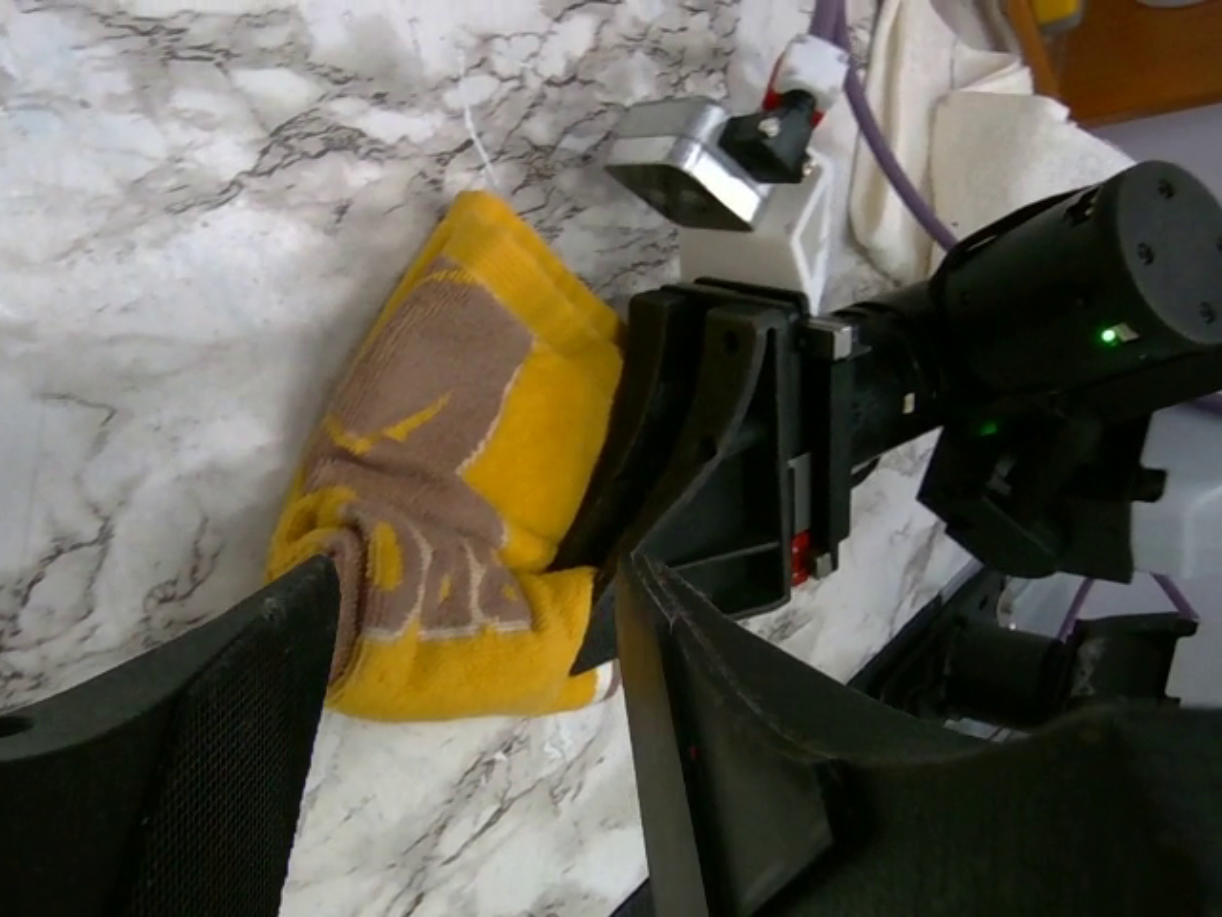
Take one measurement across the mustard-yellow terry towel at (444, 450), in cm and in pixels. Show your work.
Actual size ≈ 14.6 cm
Edge pixels: (431, 719), (457, 198)
Size in pixels = √((457 - 431)² + (719 - 198)²) = 522 px
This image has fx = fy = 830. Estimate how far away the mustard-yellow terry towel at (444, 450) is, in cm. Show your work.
Depth = focal length × actual size / size in pixels = 830 × 14.6 / 522 = 23.2 cm
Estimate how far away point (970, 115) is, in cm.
42.5
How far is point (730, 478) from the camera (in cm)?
26.4
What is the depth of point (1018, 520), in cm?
30.7
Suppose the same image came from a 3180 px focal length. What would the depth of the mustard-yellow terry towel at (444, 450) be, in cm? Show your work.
Depth = focal length × actual size / size in pixels = 3180 × 14.6 / 522 = 88.9 cm
